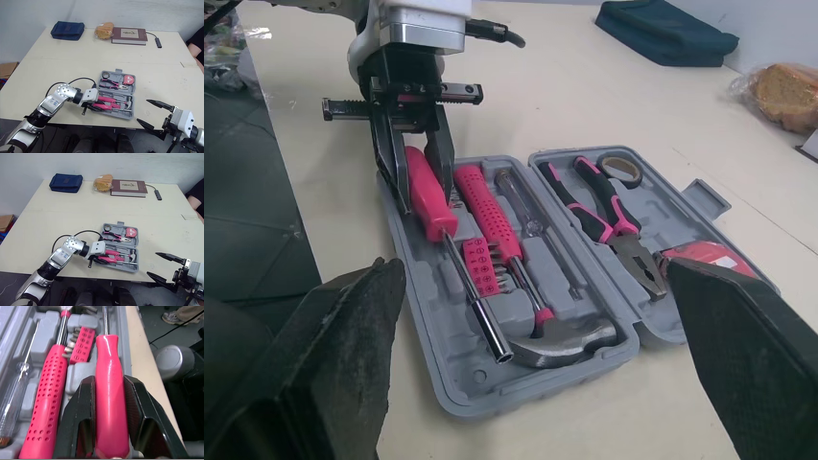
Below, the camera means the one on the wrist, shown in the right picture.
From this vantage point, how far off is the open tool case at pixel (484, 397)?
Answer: 18.6 cm
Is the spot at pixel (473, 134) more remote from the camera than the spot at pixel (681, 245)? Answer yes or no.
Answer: yes
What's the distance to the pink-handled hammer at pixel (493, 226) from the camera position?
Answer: 26.5 cm
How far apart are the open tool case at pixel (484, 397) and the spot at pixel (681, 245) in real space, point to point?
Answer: 19.8 cm
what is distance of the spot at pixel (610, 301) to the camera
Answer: 23.8 cm
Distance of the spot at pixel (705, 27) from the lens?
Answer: 81.3 cm
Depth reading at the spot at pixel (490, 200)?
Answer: 28.3 cm
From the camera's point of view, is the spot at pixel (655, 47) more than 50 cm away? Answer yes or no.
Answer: yes
